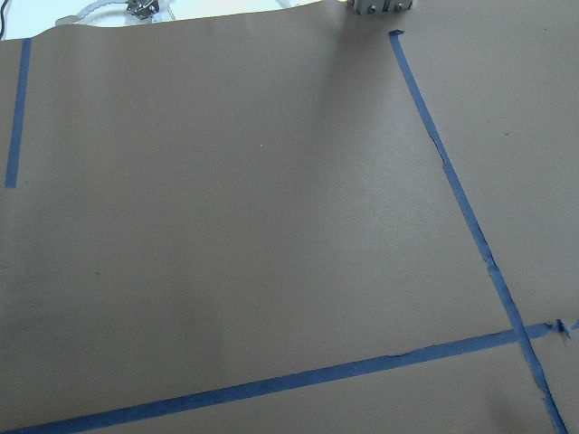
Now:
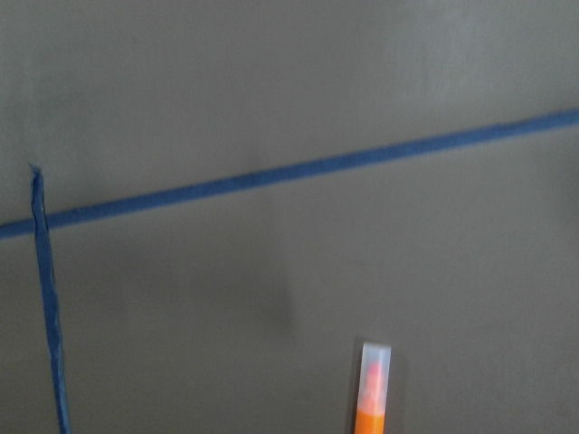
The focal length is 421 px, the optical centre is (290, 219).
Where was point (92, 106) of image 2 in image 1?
[52, 330]
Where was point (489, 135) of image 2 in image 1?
[381, 366]
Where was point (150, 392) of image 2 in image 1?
out of view
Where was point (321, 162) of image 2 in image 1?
[243, 387]
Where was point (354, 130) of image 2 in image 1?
[272, 359]
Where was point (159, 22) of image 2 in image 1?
[121, 261]
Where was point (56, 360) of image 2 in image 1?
out of view
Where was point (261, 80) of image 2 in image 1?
[199, 313]
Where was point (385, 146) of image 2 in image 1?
[297, 373]
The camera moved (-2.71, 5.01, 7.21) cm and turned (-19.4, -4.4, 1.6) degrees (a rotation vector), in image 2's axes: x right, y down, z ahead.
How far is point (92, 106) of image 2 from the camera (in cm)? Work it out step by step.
Same point in image 1: (52, 330)
Lens distortion: small
With the camera's turn undone = (52, 330) rotated by (19.4, 4.4, -1.6) degrees = (101, 189)
Parallax in y = 189 - 106 = 83 px
Pixels from centre = 189 - 219 = -30 px
Depth = (focal length · move down - pixels from centre · move ahead) / parallax = (421 · 5.01 - (-30) · 7.21) / 83 = (2109.21 - (-216.3)) / 83 = 2325.51 / 83 = 28.0 cm
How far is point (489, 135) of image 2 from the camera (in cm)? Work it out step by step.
Same point in image 1: (381, 366)
Lens distortion: small
With the camera's turn undone = (381, 366) rotated by (19.4, 4.4, -1.6) degrees = (412, 216)
Parallax in y = 216 - 135 = 81 px
Pixels from centre = 216 - 219 = -3 px
Depth = (focal length · move down - pixels from centre · move ahead) / parallax = (421 · 5.01 - (-3) · 7.21) / 81 = (2109.21 - (-21.63)) / 81 = 2130.84 / 81 = 26.3 cm
